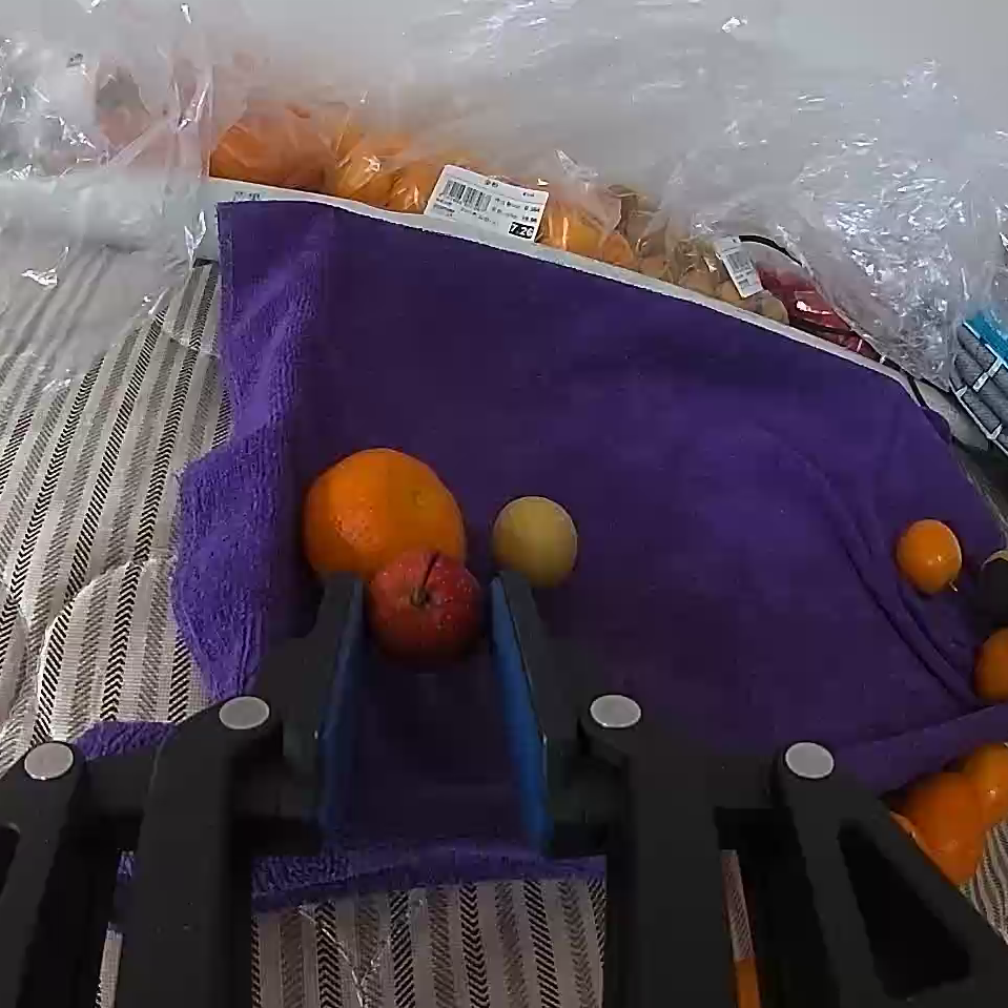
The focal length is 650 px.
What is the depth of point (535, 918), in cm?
11.2
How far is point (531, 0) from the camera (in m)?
0.309
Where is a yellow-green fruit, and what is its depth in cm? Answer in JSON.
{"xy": [532, 529], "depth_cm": 16.6}
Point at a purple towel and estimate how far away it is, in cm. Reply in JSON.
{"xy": [742, 476], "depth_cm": 23.7}
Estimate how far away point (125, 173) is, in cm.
19.2
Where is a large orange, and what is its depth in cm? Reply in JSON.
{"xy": [381, 505], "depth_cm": 14.2}
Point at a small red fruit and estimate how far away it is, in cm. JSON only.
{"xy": [422, 599], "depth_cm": 11.2}
